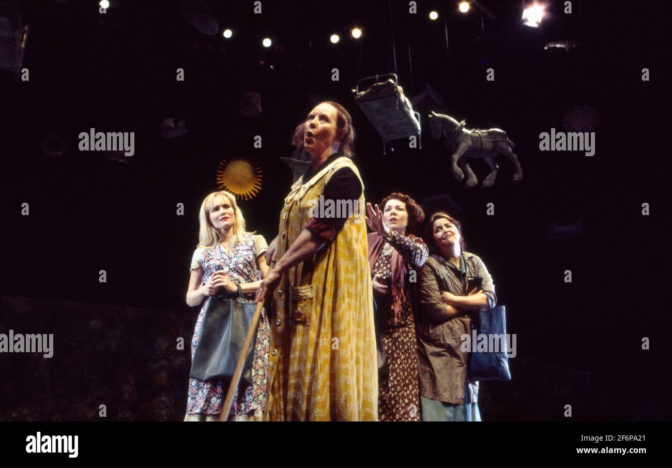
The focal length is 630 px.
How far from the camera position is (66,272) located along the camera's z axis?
482 centimetres

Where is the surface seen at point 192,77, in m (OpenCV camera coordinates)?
(-1.18, -1.28, 5.15)

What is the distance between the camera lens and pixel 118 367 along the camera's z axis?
15.3 ft

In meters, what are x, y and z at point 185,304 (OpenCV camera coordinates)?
(-1.18, 0.56, 4.91)

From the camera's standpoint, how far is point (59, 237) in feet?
15.9

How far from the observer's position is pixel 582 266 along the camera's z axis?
467 centimetres

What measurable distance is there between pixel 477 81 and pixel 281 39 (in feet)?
5.30

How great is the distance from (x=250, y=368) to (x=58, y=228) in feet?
7.91

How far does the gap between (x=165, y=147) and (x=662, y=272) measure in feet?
12.9

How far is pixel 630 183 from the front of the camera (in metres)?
4.71

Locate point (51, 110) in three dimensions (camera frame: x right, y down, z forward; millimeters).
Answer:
(-2237, -969, 4930)

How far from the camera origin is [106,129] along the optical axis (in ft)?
16.3

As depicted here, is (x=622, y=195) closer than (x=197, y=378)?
No

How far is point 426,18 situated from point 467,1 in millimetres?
338

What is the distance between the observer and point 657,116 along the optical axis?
4707 mm

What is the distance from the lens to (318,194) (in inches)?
104

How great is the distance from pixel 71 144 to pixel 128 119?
19.1 inches

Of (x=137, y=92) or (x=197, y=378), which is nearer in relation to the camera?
(x=197, y=378)

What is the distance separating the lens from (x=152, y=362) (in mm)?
4793

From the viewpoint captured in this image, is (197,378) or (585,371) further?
(585,371)

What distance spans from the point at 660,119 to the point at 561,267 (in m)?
1.33
